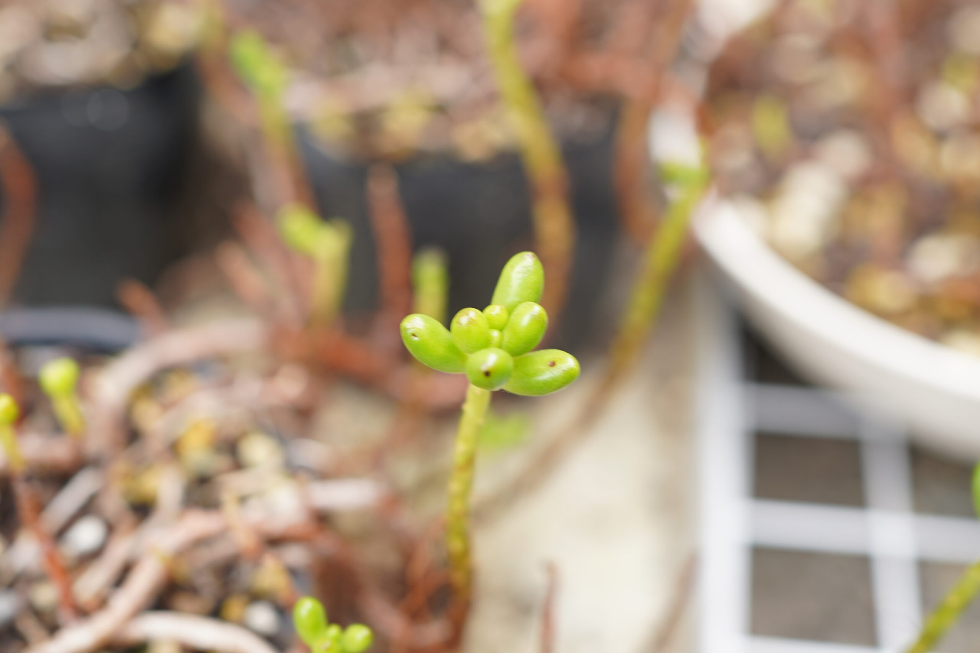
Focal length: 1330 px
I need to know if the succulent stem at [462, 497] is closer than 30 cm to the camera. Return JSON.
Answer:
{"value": true}
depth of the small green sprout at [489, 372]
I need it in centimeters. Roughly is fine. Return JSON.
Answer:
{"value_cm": 16}
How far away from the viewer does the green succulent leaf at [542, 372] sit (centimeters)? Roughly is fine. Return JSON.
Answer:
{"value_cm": 16}
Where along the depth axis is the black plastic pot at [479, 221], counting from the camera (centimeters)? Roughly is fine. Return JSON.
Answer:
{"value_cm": 34}
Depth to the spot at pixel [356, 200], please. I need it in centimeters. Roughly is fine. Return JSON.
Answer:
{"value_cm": 33}
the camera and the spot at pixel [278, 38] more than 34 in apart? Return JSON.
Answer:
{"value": false}
